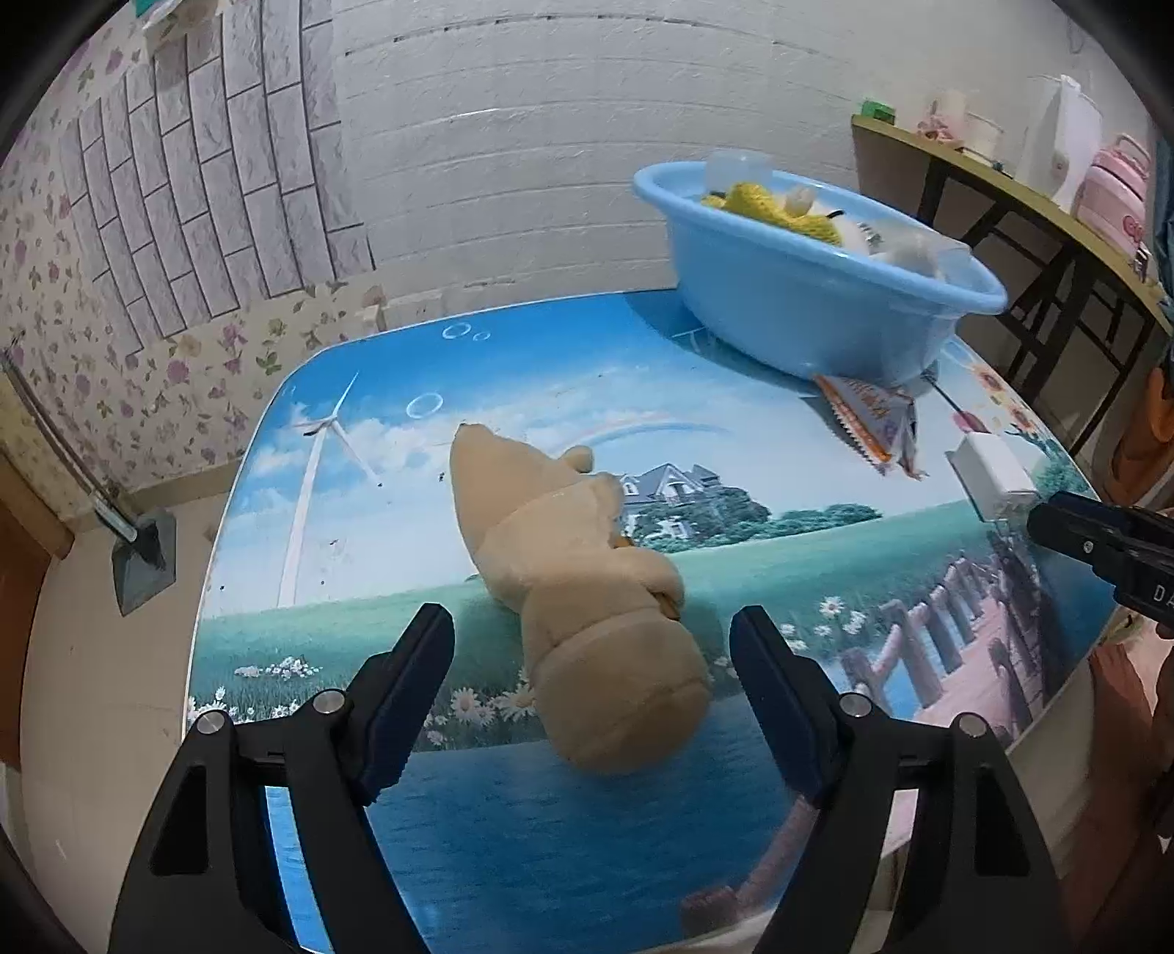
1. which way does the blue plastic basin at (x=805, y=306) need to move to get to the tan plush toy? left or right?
left
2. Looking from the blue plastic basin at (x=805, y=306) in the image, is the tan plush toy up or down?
down
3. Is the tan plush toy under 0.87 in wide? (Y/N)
N
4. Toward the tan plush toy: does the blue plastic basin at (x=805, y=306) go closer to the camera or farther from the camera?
closer
